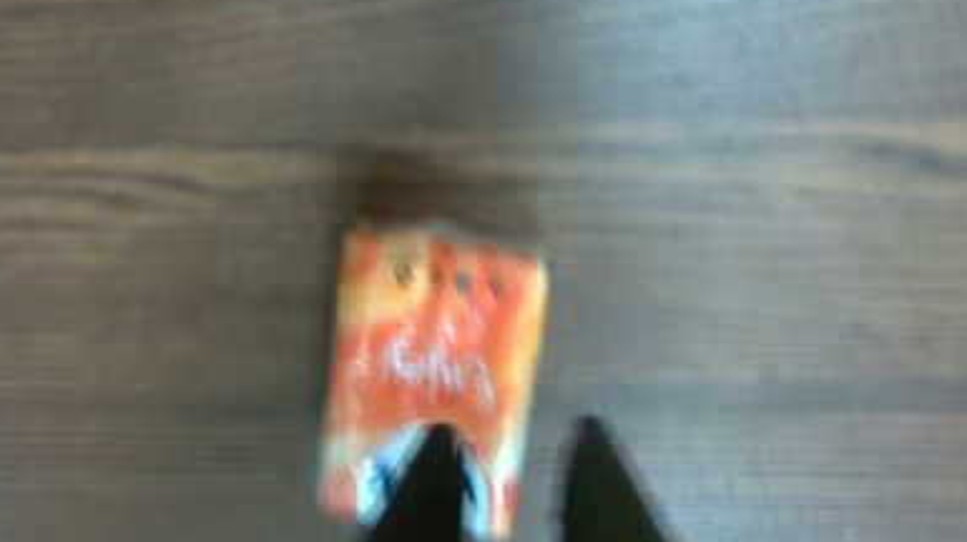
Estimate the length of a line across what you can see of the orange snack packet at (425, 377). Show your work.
Actual span ≈ 5.0 cm
Opposite edges: (331, 364), (530, 393)
Apparent span = √((530 - 331)² + (393 - 364)²) = 201 px
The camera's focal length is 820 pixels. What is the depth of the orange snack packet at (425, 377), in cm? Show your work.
Distance = focal length × actual span / apparent span = 820 × 5.0 / 201 = 20.4 cm
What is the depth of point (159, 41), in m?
0.221
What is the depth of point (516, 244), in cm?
22.3
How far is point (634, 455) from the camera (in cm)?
22.9
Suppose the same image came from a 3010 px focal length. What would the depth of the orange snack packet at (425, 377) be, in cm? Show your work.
Distance = focal length × actual span / apparent span = 3010 × 5.0 / 201 = 74.9 cm
